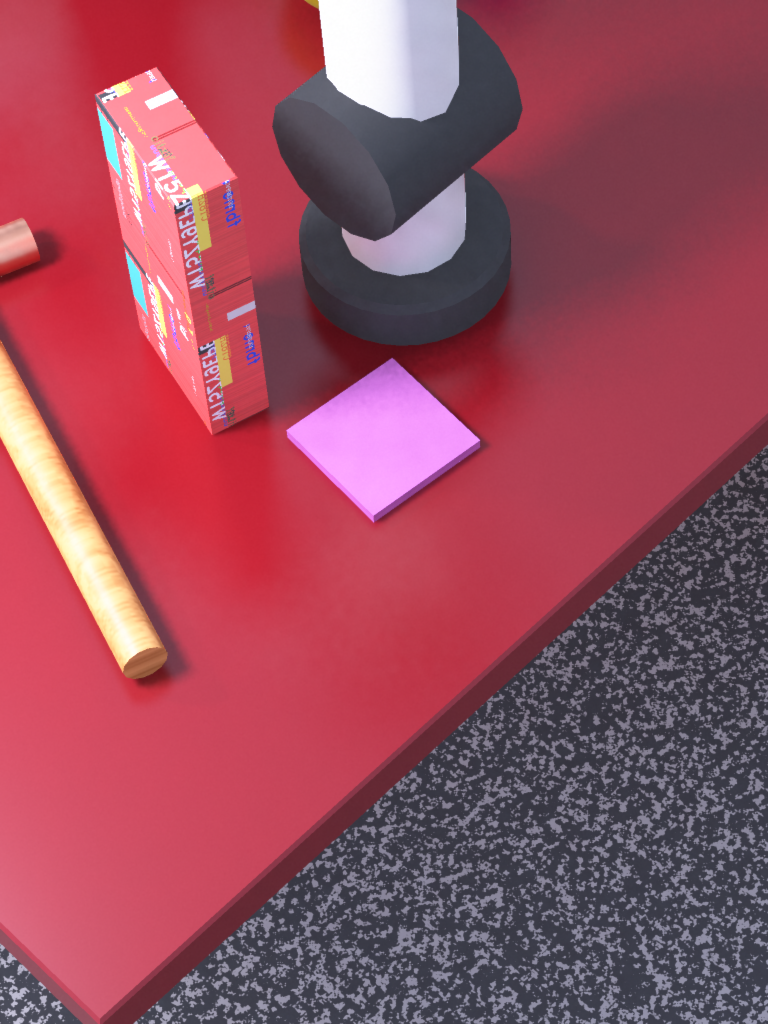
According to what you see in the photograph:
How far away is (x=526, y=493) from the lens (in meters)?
1.47

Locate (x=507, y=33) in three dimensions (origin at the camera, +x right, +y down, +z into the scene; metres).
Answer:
(0.075, -0.289, 1.660)

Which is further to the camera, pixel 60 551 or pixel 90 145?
pixel 90 145

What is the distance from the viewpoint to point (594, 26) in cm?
165.9

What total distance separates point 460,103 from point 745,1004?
0.88 metres

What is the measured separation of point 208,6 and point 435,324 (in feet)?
0.99

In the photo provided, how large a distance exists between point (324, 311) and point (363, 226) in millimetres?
91

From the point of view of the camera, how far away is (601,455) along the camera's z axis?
1.48 meters

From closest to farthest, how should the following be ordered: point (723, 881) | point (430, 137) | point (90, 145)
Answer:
point (430, 137), point (90, 145), point (723, 881)

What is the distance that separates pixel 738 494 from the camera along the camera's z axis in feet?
7.54

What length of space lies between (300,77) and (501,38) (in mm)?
124

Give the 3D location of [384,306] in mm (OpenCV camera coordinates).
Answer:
(0, -112, 1503)

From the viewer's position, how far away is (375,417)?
149.5 centimetres

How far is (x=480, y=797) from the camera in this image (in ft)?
7.05

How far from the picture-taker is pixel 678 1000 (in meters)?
2.05

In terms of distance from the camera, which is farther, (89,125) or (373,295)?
(89,125)

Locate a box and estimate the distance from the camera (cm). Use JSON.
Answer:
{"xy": [185, 248], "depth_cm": 137.1}

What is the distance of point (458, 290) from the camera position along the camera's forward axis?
1.50 meters
